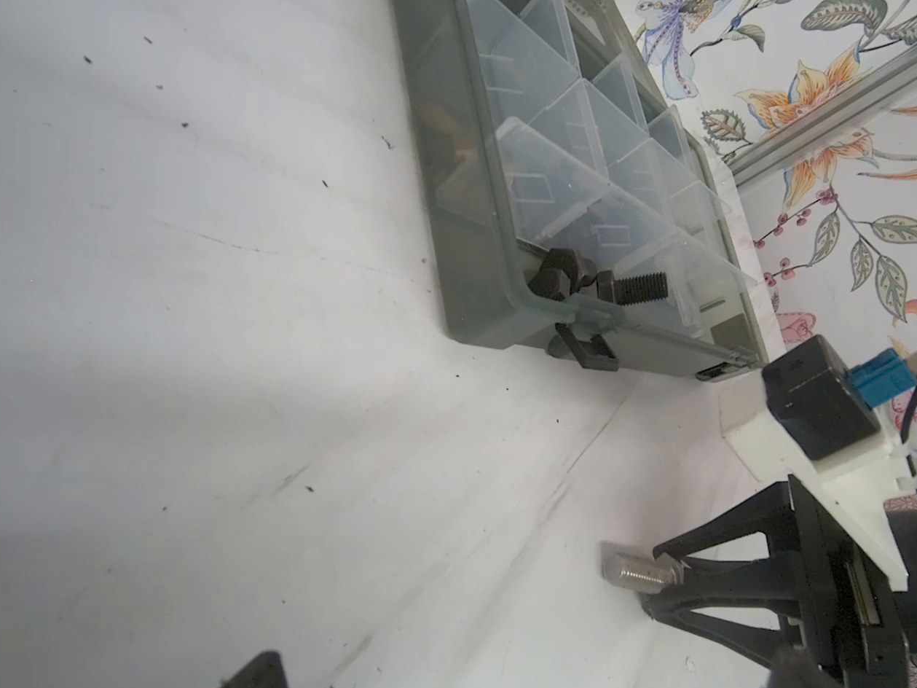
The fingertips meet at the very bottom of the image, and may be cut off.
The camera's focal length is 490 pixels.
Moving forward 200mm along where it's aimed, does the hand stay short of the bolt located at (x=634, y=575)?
No.
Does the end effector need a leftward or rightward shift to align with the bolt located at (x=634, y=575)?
Right.
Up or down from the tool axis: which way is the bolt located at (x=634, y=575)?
Down.
